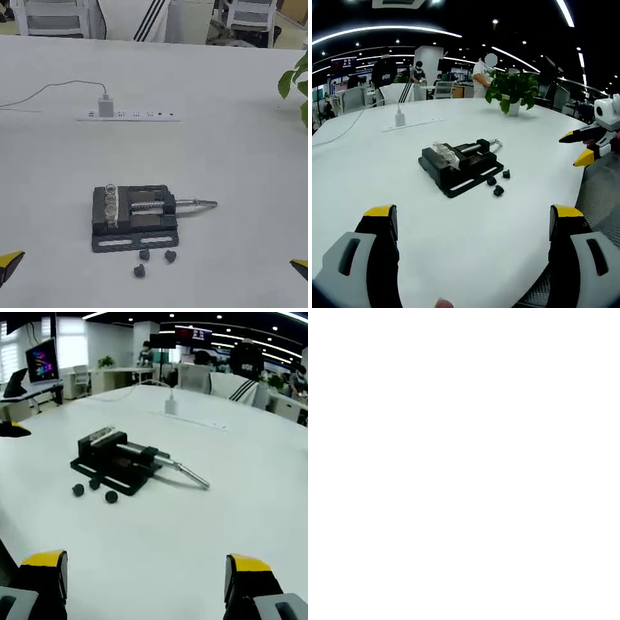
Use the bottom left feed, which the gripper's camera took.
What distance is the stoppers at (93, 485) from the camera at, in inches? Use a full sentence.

In this image, the depth of the stoppers at (93, 485) is roughly 10.5 in.

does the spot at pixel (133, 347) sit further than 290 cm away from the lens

yes

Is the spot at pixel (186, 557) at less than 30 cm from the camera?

yes

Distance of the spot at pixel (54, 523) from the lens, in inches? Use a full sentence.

The range from the camera to the spot at pixel (54, 523) is 8.1 in.

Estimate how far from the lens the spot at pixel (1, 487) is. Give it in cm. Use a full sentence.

From where the picture was taken, the spot at pixel (1, 487) is about 25.1 cm away.

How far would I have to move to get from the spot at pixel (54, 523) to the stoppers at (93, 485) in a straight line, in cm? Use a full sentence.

The distance separating the spot at pixel (54, 523) and the stoppers at (93, 485) is roughly 8.7 cm.

